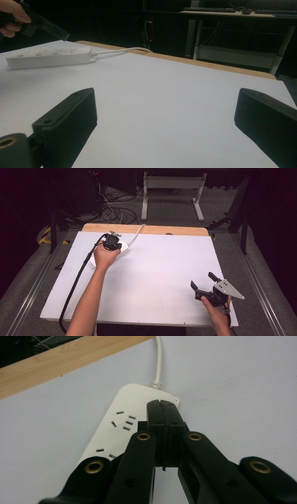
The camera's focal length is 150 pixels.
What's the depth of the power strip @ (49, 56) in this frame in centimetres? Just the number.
40.4

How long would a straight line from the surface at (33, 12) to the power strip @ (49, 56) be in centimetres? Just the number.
12.3

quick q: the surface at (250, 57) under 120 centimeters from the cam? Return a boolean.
false

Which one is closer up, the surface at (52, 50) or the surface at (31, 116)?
surface at (31, 116)

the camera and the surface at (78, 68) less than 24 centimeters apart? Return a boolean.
false

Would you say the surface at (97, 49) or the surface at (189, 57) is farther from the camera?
surface at (189, 57)

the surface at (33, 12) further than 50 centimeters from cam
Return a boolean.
false

